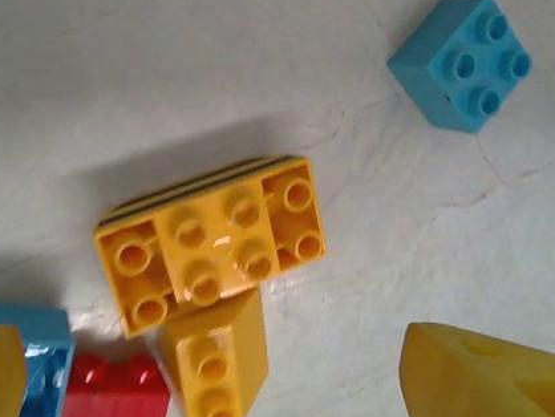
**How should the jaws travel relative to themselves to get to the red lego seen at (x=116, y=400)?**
left by 2.6 cm; down by 5.3 cm; forward by 3.3 cm

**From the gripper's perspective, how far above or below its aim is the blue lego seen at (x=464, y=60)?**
up by 2.9 cm

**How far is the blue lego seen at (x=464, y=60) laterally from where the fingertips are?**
right by 7.8 cm

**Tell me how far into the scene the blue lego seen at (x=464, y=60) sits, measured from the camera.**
roughly 15.9 cm

